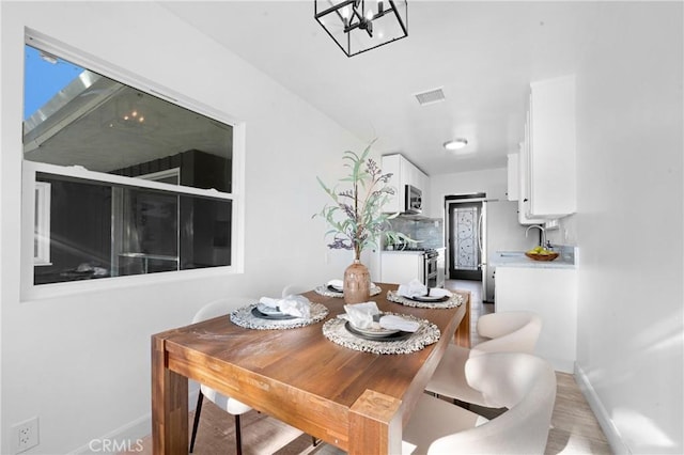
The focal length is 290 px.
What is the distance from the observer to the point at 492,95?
2.71 metres

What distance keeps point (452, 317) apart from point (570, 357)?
1.83 m

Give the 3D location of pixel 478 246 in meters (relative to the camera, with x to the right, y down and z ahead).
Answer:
(3.04, 0.42, 6.53)

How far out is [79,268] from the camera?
1.50 m

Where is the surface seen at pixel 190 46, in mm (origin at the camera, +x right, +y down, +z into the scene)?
(-972, -1164, 1883)

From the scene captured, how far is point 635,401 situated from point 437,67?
2.32 meters

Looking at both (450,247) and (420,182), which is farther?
(450,247)

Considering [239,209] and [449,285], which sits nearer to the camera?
[239,209]

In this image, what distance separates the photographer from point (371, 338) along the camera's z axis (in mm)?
1039

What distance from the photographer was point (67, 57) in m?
1.44

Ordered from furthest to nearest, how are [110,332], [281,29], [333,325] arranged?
[281,29], [110,332], [333,325]

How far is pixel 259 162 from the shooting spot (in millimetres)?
2381

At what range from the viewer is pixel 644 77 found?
1.31 metres

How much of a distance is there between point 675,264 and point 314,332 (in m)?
1.36

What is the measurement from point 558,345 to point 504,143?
2.71 m

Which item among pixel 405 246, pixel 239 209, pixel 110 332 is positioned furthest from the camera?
pixel 405 246

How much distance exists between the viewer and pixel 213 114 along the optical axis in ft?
6.84

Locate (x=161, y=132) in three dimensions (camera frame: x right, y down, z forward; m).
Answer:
(-1.13, -0.60, 1.84)

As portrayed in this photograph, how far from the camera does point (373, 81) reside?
251 centimetres

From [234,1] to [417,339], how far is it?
2031mm

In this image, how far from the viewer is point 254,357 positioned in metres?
0.93

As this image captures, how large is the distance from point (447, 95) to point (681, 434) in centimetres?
259

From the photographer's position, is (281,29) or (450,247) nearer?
(281,29)
